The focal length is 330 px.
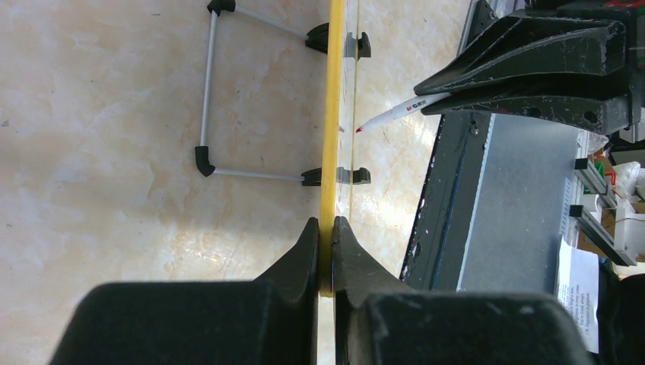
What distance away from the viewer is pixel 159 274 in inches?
10.00

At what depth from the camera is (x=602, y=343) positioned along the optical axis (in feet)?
2.457

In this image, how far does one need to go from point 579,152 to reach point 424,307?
1.025 m

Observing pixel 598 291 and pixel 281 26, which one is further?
pixel 598 291

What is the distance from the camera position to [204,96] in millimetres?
280

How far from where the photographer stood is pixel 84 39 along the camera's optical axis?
231 millimetres

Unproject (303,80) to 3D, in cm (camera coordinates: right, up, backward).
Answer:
(-2.5, 10.6, -34.2)

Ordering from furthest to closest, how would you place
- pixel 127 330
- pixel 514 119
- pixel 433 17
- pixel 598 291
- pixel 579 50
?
1. pixel 598 291
2. pixel 514 119
3. pixel 433 17
4. pixel 579 50
5. pixel 127 330

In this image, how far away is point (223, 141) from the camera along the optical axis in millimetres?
289

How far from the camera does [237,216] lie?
29.4cm

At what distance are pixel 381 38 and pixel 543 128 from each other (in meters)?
0.498

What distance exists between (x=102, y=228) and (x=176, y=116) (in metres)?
0.100

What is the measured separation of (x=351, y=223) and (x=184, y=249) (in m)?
0.180

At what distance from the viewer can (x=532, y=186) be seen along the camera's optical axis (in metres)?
0.660

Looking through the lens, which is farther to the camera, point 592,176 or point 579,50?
point 592,176

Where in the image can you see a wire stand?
(207, 84)

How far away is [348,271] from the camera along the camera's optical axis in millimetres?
84

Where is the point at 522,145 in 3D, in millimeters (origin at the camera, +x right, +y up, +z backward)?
(381, 73, -639)
